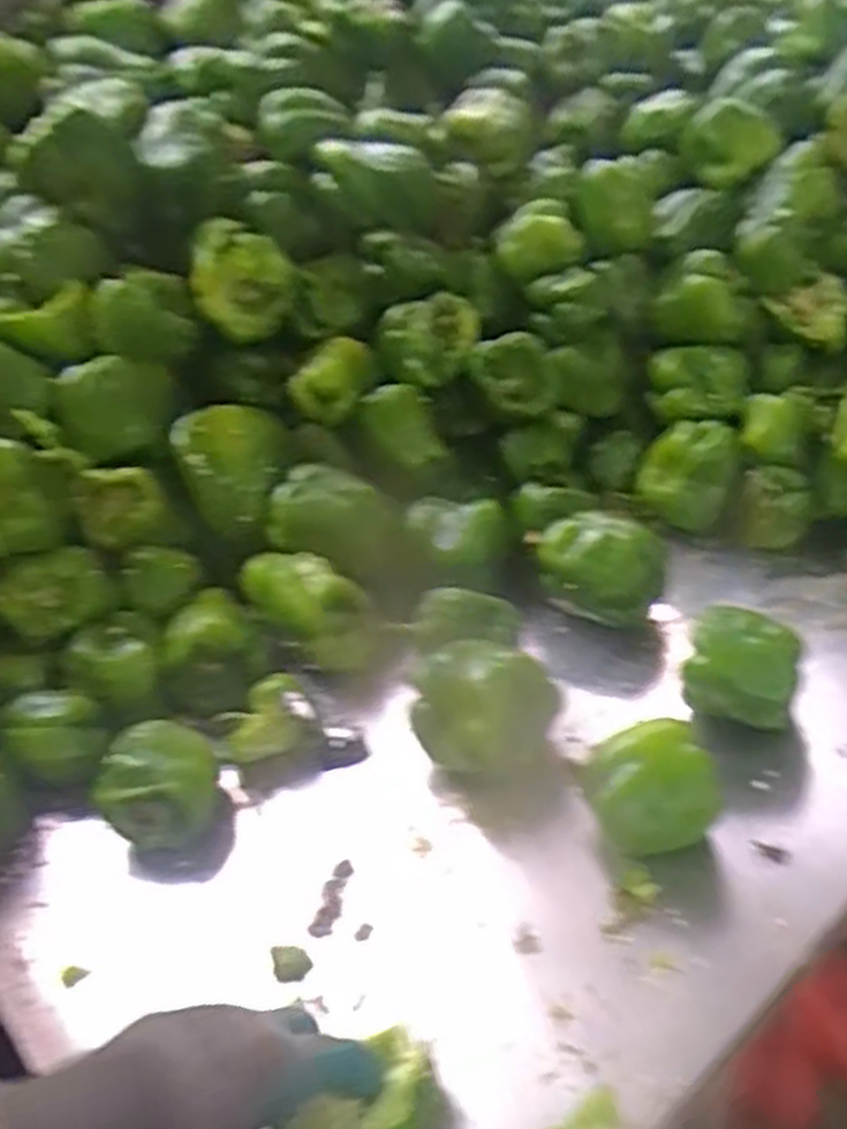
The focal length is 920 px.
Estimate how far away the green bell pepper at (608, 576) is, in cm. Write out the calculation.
Opposite edges: (534, 557), (667, 557)
Real size ≈ 11.1 cm
Apparent size = 667 - 534 = 133 px
Depth = focal length · real size / apparent size = 920 · 11.1 / 133 = 76.8 cm
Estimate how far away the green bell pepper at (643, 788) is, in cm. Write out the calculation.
Opposite edges: (626, 727), (682, 851)
Real size ≈ 8.8 cm
Apparent size = √((682 - 626)² + (851 - 727)²) = 136 px
Depth = focal length · real size / apparent size = 920 · 8.8 / 136 = 59.5 cm
